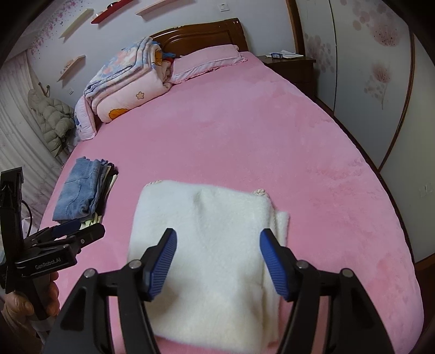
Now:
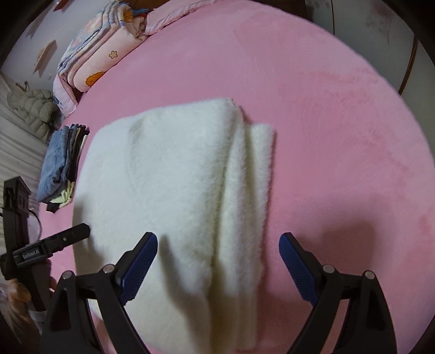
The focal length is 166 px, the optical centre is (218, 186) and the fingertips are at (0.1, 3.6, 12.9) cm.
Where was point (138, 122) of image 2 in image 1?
[197, 195]
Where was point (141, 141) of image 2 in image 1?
[205, 213]
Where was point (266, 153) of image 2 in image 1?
[284, 231]
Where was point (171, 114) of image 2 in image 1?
[224, 196]
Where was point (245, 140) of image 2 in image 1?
[275, 224]
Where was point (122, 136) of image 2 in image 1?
[184, 204]
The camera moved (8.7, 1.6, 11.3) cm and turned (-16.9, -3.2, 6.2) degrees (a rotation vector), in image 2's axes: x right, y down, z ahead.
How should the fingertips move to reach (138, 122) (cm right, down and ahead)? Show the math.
In image 1: (197, 195)
Lens distortion: too large to triangulate
Estimated depth ≈ 20.0 cm
Right of the camera ≈ -11.1 cm
Down from the camera ≈ -9.0 cm
Offset = (right, down, depth) − fingertips = (-11.1, -9.0, 20.0) − (0.1, 3.6, 12.9) = (-11.2, -12.6, 7.1) cm
Between the fingers? no
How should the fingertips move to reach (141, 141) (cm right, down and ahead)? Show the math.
In image 1: (205, 213)
Lens distortion: too large to triangulate
Estimated depth ≈ 18.4 cm
Right of the camera ≈ -9.5 cm
Down from the camera ≈ -5.6 cm
Offset = (right, down, depth) − fingertips = (-9.5, -5.6, 18.4) − (0.1, 3.6, 12.9) = (-9.6, -9.2, 5.5) cm
Between the fingers? no
